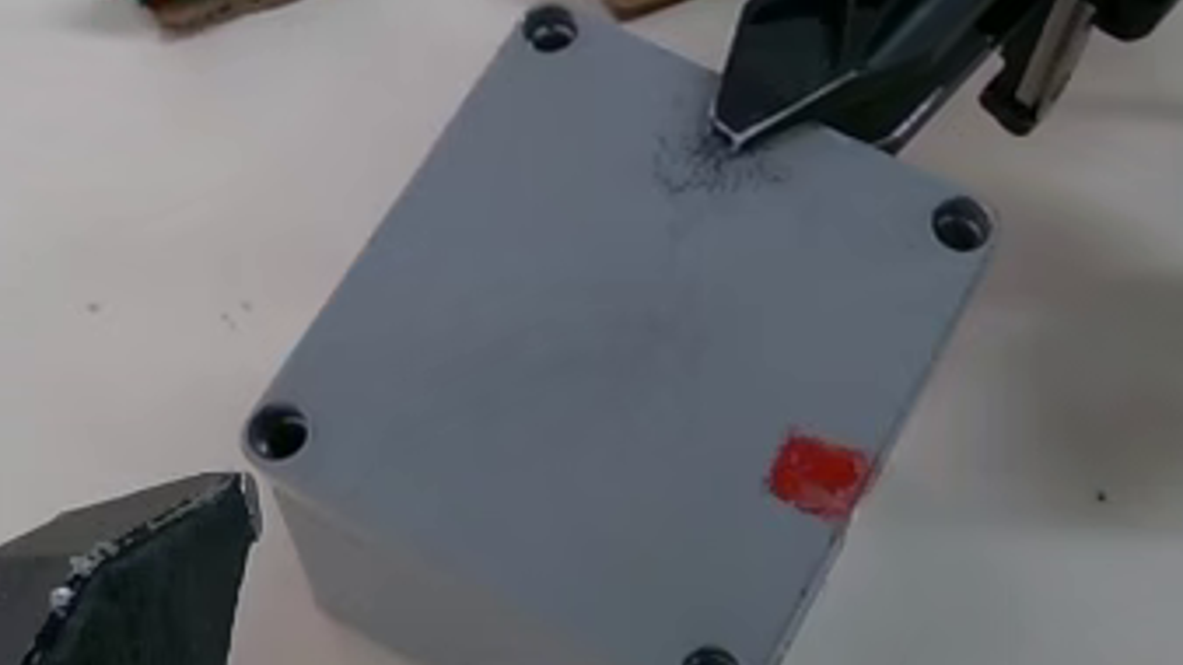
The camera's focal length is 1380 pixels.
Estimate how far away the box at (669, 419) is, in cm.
17.5
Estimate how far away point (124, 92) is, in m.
0.263
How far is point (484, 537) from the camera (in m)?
0.163
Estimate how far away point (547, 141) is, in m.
0.185
